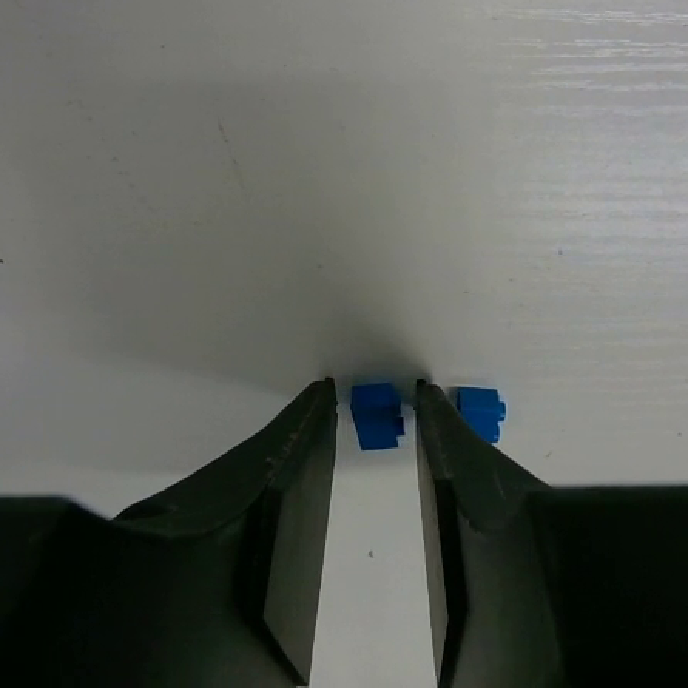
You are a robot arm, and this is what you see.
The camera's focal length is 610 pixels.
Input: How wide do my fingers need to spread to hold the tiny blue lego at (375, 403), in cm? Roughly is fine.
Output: 1
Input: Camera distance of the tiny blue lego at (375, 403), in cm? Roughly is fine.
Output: 15
